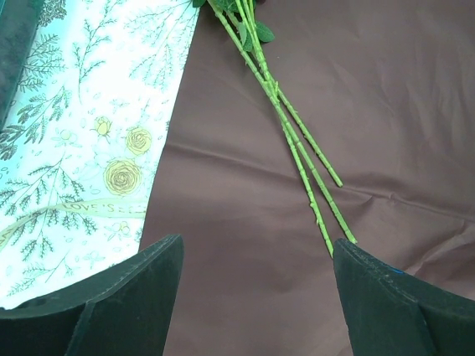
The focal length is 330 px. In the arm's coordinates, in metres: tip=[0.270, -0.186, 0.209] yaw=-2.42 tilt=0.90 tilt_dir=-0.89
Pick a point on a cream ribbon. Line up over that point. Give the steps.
Cream ribbon: at (103, 207)
Going straight down, the gripper lands at: (249, 225)
Error right in the picture: about -0.148 m
Error up in the picture: about 0.017 m
Picture right, in the arm's axes = (cos(yaw), sin(yaw)) = (cos(-2.42), sin(-2.42)) = (-0.751, -0.661)
Picture up, in the arm's axes = (-sin(yaw), cos(yaw)) = (0.661, -0.751)
Move = error right * picture right + error up * picture up = -0.148 * (-0.751, -0.661) + 0.017 * (0.661, -0.751) = (0.122, 0.085) m
New position = tip + move = (0.270, -0.186) + (0.122, 0.085) = (0.392, -0.101) m
Distance to move = sqrt(0.122^2 + 0.085^2) = 0.149 m
Lined up to begin with (within 0.02 m)? 0.149 >= 0.02, so no
